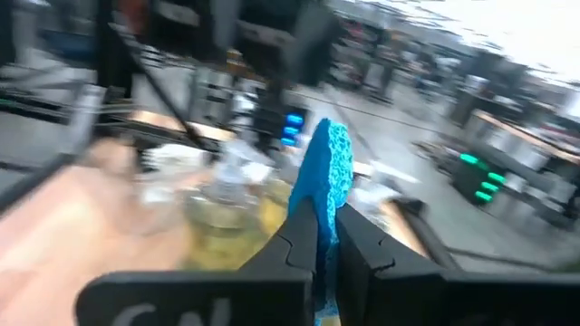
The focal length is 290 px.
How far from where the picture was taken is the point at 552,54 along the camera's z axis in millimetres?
3409

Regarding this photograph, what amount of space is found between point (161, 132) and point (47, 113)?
0.731 ft

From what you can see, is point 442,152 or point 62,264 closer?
point 62,264

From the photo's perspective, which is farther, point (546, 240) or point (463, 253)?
point (546, 240)

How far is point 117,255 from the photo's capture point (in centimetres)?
38.7

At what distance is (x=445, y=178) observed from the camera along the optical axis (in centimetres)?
340.0

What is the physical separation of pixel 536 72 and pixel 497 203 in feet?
5.69

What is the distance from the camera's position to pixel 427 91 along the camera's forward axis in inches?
164.53

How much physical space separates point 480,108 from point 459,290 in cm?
459.0

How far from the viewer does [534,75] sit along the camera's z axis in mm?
3422

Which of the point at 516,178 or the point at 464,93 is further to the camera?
the point at 464,93

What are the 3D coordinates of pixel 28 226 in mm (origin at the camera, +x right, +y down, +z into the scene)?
(-343, 84, 385)

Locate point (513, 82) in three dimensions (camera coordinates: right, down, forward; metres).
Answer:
(2.727, -0.981, 3.571)

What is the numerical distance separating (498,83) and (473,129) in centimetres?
75.7

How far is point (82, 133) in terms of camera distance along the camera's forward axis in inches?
22.91

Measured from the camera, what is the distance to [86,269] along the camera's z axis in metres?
0.36

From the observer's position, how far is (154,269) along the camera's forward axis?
1.263 ft
